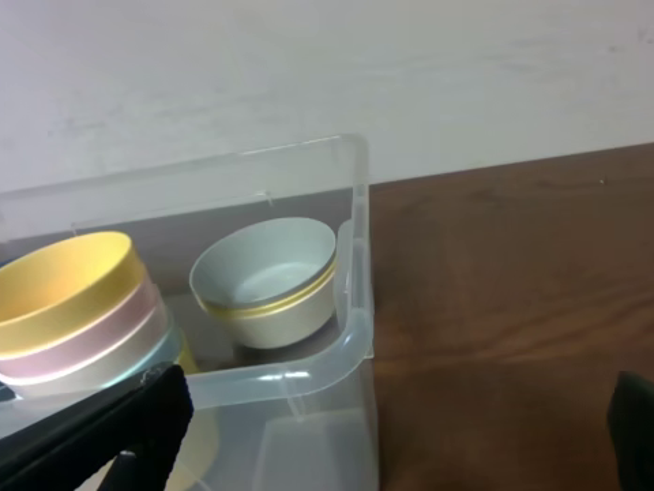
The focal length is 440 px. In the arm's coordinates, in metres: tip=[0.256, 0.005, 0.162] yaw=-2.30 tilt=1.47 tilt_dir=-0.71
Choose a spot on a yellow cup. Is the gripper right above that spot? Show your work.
Yellow cup: pixel (49, 289)
Spot straight below the gripper: below the image
Offset right in the image ~ -0.191 m
Offset up in the image ~ 0.122 m
Image right, in the arm's axes = (cos(yaw), sin(yaw)) = (cos(-2.30), sin(-2.30)) = (-0.666, -0.746)
Image up, in the arm's axes = (-sin(yaw), cos(yaw)) = (0.746, -0.666)
Move = offset right * image right + offset up * image up = -0.191 * (-0.666, -0.746) + 0.122 * (0.746, -0.666) = (0.218, 0.061) m
New position = tip + move = (0.256, 0.005) + (0.218, 0.061) = (0.474, 0.066) m
Length of the move = sqrt(0.218**2 + 0.061**2) = 0.226 m
Lined up (within 0.02 m)? 0.226 >= 0.02, so no
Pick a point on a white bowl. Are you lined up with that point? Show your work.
White bowl: pixel (263, 278)
Spot straight below the gripper: below the image
Offset right in the image ~ -0.150 m
Offset up in the image ~ 0.270 m
Image right, in the arm's axes = (cos(yaw), sin(yaw)) = (cos(-2.30), sin(-2.30)) = (-0.666, -0.746)
Image up, in the arm's axes = (-sin(yaw), cos(yaw)) = (0.746, -0.666)
Move = offset right * image right + offset up * image up = -0.150 * (-0.666, -0.746) + 0.270 * (0.746, -0.666) = (0.301, -0.068) m
New position = tip + move = (0.256, 0.005) + (0.301, -0.068) = (0.557, -0.063) m
Length of the move = sqrt(0.301**2 + (-0.068)**2) = 0.309 m
Lined up (within 0.02 m)? 0.309 >= 0.02, so no
